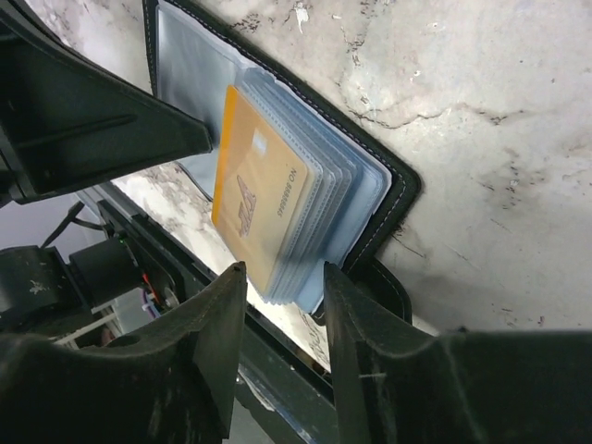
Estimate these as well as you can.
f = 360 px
distance camera point x=144, y=353
1: 115 mm
2: 58 mm
3: 82 mm
2: 58 mm
Depth to point x=53, y=260, please.
1: 348 mm
2: 128 mm
3: 211 mm
4: 78 mm
1: 348 mm
How far back from the lens is point x=158, y=154?
1: 80 mm
2: 176 mm
3: 36 mm
4: 387 mm
2: 176 mm
what depth is point x=215, y=245 at
1: 127 mm
2: 252 mm
2: 252 mm
Point x=536, y=143 is how far from the camera?
1: 87 mm
2: 169 mm
1: 87 mm
